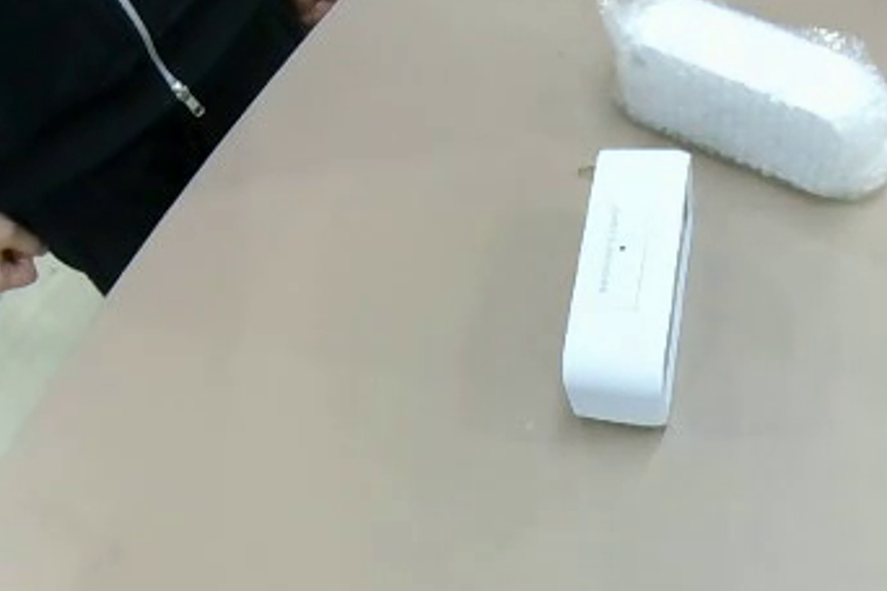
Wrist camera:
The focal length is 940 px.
**Question:** Tell me the distance between the camera and the clock. [m]
**Answer:** 0.438

**Question:** The clock width, in m?
**Answer:** 0.052

**Question:** How long is it, the clock, in m?
**Answer:** 0.140

